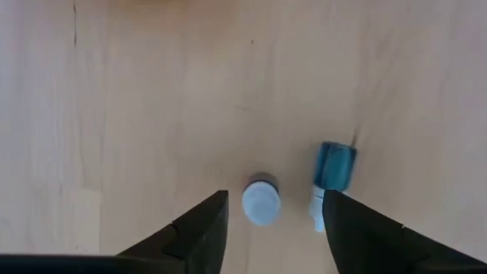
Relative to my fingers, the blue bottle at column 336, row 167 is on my right.
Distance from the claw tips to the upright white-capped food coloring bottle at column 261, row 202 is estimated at 0.01 m.
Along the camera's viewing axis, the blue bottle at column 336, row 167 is 0.13 m out.
